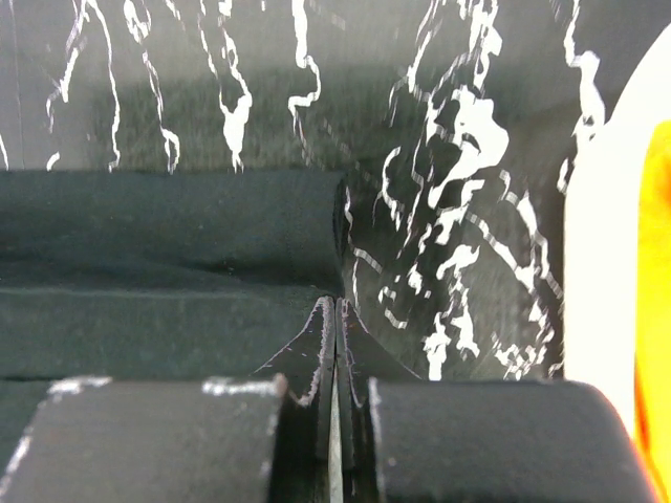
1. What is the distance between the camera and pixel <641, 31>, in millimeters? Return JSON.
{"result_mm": 194}
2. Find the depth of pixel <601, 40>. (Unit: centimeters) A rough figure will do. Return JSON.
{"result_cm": 20}
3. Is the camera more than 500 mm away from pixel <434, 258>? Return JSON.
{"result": false}
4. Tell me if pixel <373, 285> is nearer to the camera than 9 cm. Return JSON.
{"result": false}
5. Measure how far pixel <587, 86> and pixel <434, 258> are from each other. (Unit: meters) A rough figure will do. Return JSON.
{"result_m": 0.11}
